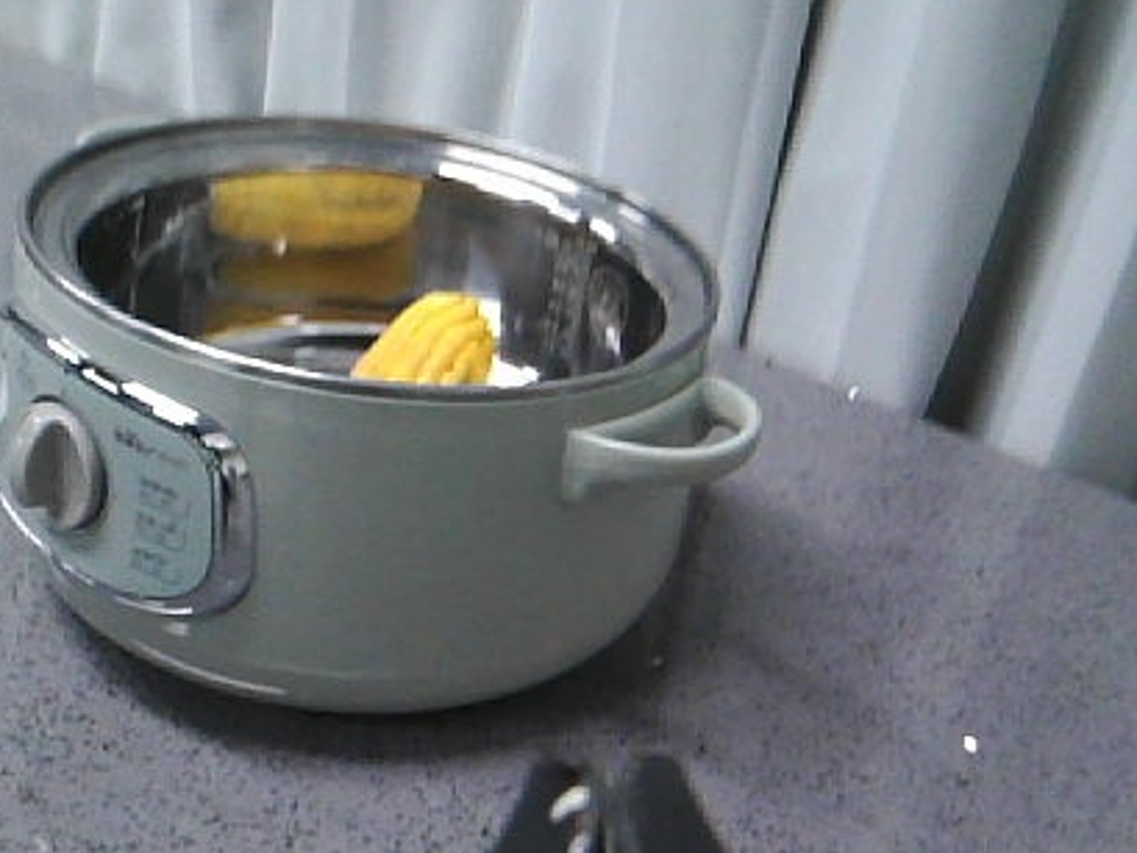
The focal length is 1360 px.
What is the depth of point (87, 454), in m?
0.40
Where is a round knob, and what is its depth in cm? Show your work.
Position in the image: (54, 457)
Edges: (56, 401), (56, 529)
Size in the image = 529 - 401 = 128 px
Actual size ≈ 3.9 cm
Distance = focal length × actual size / size in the image = 1360 × 3.9 / 128 = 41.4 cm
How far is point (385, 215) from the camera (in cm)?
58.1
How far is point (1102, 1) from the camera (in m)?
0.64
